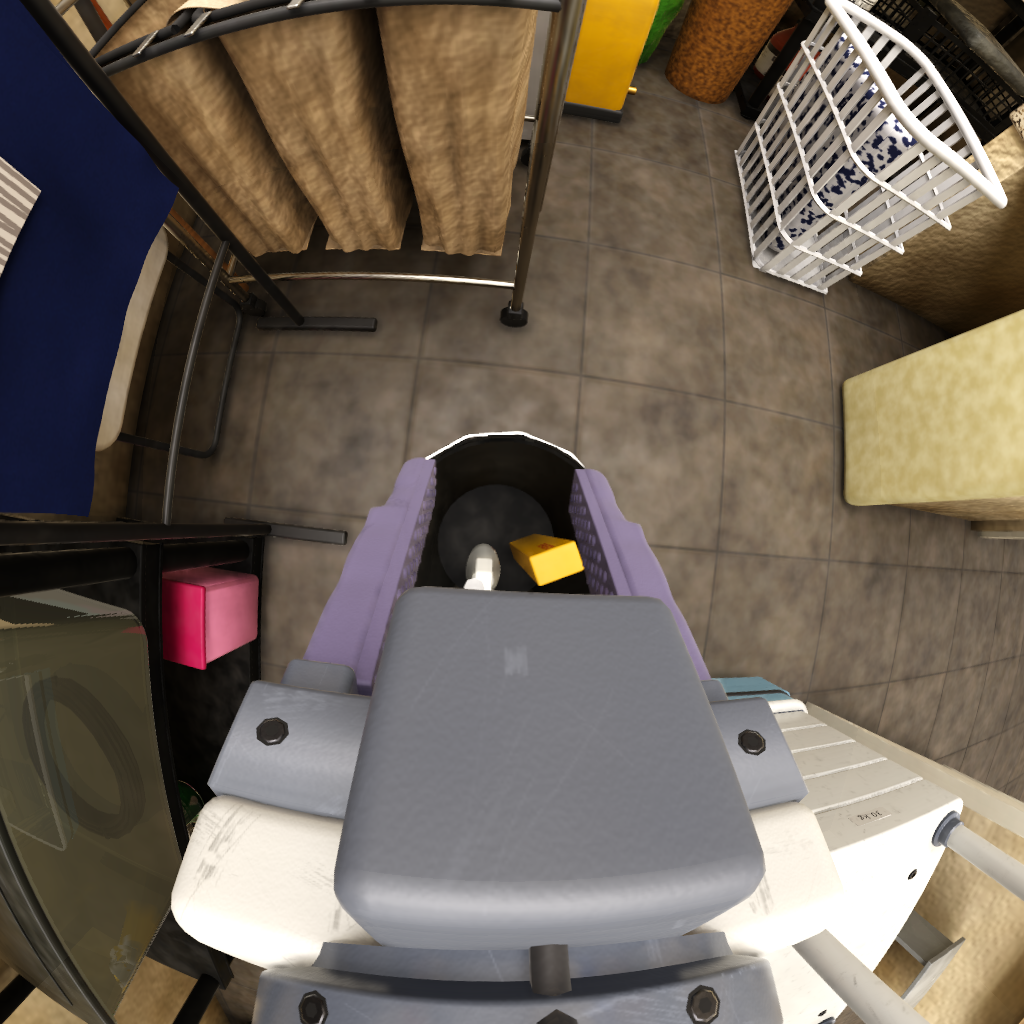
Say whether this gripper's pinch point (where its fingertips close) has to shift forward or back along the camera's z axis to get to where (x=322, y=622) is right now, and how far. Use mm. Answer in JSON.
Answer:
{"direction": "back", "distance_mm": 82}

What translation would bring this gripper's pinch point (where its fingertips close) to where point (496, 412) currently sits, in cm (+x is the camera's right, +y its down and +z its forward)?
(-2.8, -18.6, 74.2)

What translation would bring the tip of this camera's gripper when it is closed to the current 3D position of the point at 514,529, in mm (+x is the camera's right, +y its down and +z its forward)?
(8, 43, 735)

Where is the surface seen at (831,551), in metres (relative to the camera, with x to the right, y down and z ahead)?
(0.772, 0.095, 0.954)

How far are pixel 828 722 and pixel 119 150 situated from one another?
4.943ft

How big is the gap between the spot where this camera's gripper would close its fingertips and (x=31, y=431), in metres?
0.434

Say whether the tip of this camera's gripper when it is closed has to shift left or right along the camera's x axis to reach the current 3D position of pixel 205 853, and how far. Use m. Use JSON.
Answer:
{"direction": "left", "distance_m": 0.031}

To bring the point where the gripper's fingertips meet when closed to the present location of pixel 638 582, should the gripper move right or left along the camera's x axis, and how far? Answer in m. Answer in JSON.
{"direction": "right", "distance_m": 0.033}

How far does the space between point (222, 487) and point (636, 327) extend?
949mm

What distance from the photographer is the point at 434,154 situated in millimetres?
465

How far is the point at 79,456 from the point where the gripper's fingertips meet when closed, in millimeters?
455

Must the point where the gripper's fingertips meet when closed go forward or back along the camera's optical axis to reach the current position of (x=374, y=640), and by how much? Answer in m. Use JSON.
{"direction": "back", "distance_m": 0.084}

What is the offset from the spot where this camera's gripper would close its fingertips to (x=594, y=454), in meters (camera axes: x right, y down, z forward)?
(0.167, -0.104, 0.752)

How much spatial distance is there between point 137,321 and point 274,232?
0.276 meters

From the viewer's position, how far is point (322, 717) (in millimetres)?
56

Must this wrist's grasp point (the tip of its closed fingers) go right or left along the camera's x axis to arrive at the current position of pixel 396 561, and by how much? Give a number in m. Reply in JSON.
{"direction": "left", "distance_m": 0.024}

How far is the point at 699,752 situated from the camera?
0.033 metres

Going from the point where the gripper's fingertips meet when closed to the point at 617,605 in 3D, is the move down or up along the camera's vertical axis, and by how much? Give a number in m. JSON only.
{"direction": "down", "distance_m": 0.020}

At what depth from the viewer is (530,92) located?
739mm

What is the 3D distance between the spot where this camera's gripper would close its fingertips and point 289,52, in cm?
51.6
